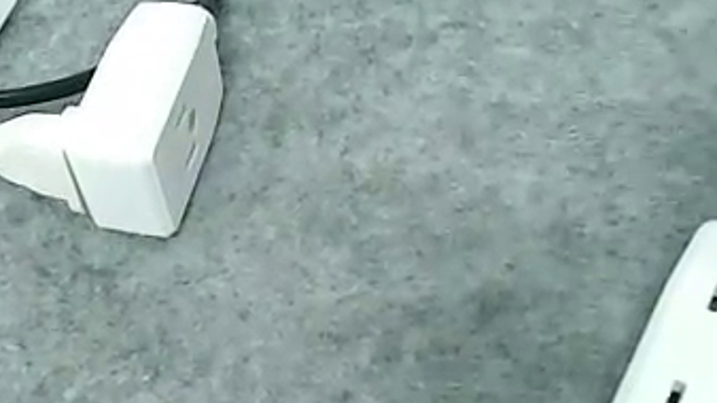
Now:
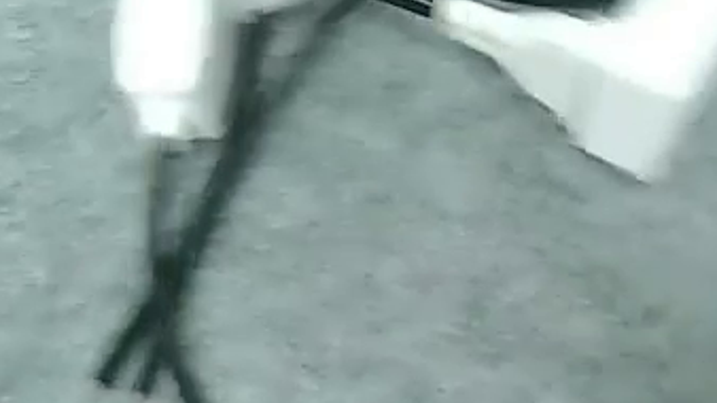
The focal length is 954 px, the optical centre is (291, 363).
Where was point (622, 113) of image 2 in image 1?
[112, 187]
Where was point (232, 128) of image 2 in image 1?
out of view
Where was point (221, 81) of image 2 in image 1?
out of view
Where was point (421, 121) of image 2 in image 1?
out of view
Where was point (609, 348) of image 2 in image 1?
out of view
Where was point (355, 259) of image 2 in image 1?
out of view
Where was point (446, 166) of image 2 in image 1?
out of view
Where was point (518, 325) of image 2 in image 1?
out of view
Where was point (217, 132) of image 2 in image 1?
out of view
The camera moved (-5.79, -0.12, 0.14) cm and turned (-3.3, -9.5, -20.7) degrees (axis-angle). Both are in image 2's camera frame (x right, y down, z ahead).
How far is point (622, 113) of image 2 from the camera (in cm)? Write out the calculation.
Match in image 1: (112, 187)
Lens distortion: small
Corrected for the turn = (112, 187) rotated by (3.3, 9.5, 20.7) degrees = (351, 109)
Shift in x = 351 - 622 = -271 px
Pixels from centre = 351 - 291 = 60 px
Depth = (focal length * move right - pixels from centre * move ahead) / shift = (954 * (-5.79) - 60 * 0.14) / (-271) = (-5523.66 - 8.4) / (-271) = -5532.06 / (-271) = 20.4 cm
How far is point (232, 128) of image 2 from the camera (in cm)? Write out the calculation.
Match in image 1: out of view, so can't triangulate
Depth by eye ≈ 24.3 cm
